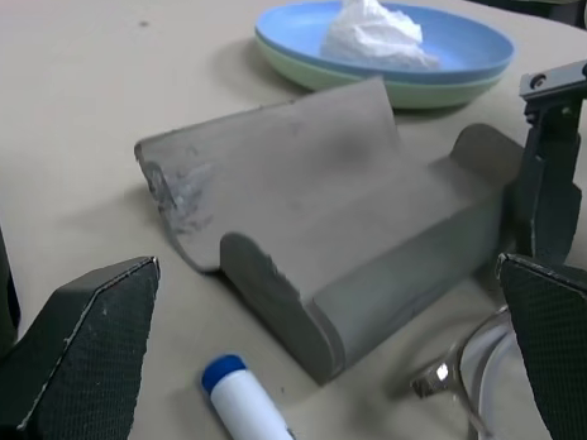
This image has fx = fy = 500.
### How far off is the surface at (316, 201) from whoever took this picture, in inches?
8.9 in

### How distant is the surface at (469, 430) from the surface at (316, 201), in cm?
11.5 cm

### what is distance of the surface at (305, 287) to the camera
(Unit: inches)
6.6 in

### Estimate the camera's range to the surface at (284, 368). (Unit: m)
0.157 m

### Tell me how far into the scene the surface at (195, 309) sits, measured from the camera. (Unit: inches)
6.8 in

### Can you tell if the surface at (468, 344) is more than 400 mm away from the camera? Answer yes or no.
No

